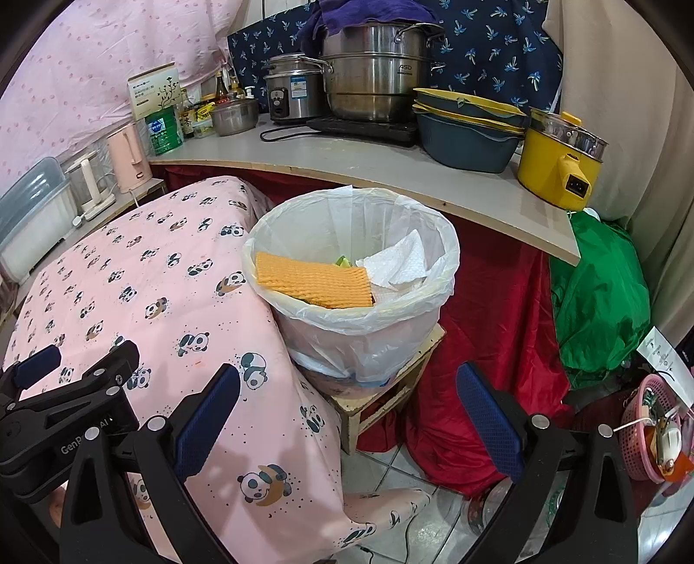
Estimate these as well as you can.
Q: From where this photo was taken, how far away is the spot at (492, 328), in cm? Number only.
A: 50.4
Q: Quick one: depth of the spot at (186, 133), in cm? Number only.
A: 89.5
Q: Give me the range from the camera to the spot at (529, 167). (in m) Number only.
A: 0.379
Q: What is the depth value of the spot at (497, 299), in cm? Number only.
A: 47.5
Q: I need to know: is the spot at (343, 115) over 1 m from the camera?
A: No
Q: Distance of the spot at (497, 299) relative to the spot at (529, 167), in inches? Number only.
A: 10.6
